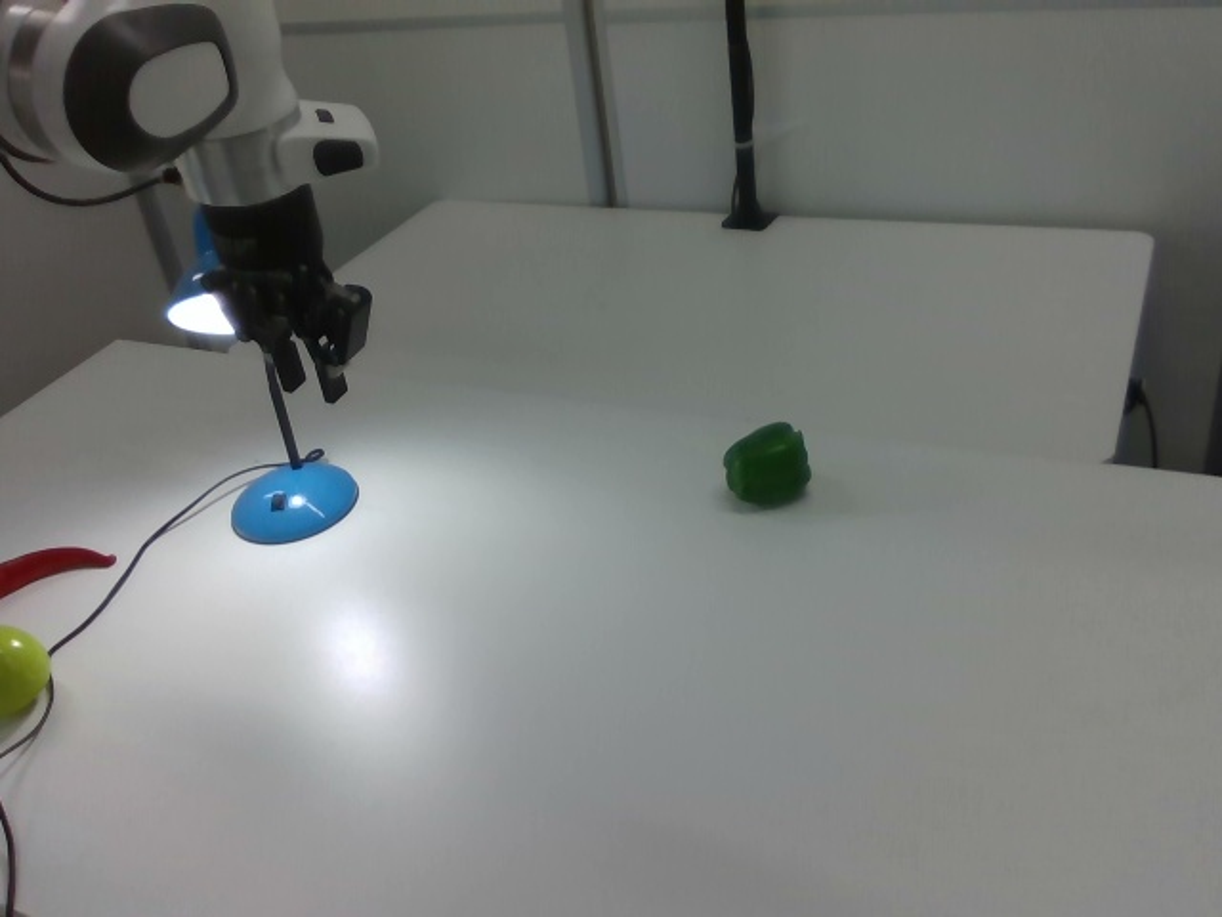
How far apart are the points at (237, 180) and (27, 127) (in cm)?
13.2
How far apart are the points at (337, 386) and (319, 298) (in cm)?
8.2
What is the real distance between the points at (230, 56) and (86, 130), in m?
0.108
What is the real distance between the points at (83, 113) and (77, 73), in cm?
2.1
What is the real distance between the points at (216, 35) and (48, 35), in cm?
9.2
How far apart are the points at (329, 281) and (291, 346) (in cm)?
9.3
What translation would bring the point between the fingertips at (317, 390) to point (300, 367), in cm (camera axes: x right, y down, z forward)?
-1.4, -1.8, 0.4
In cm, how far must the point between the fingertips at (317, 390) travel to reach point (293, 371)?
2.4
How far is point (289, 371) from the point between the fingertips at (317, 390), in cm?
2.6
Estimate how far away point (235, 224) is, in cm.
77.4
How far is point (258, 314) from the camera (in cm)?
85.3
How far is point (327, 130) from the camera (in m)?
0.763
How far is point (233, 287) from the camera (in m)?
0.866
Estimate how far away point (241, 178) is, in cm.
74.6
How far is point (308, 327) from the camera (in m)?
0.844
